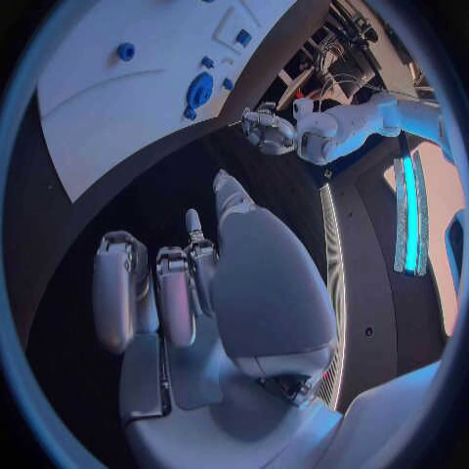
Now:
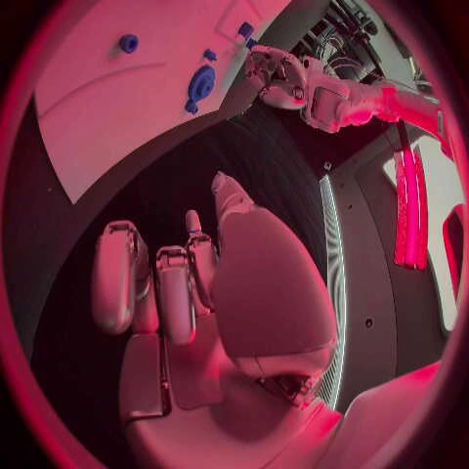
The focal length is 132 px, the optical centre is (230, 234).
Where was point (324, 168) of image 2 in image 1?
[325, 176]
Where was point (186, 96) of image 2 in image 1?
[184, 102]
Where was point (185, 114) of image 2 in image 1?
[183, 120]
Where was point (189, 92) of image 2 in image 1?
[187, 99]
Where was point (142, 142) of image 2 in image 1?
[141, 145]
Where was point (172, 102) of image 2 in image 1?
[171, 108]
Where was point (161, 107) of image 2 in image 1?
[160, 113]
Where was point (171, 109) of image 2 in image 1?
[170, 115]
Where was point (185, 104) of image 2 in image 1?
[183, 110]
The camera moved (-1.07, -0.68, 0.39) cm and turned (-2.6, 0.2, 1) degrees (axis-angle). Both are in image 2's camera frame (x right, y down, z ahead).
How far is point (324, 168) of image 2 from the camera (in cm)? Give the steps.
In image 1: (325, 176)
Lens distortion: too large to triangulate
Depth ~ 208.6 cm
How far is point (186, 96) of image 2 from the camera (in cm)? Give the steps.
In image 1: (184, 102)
Lens distortion: too large to triangulate
Depth ~ 17.9 cm
